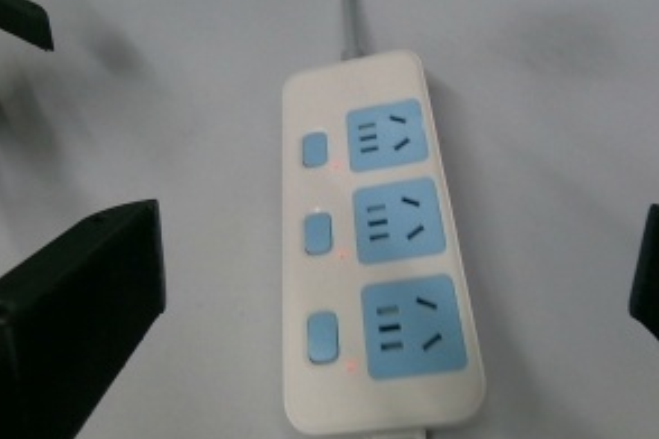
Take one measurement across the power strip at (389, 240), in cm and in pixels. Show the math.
True size ≈ 7.0 cm
Edges: (283, 247), (455, 237)
Size in pixels = sqrt((455 - 283)^2 + (247 - 237)^2) = 172 px
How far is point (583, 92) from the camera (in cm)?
23.8
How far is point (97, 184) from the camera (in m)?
0.28
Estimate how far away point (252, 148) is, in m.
0.27
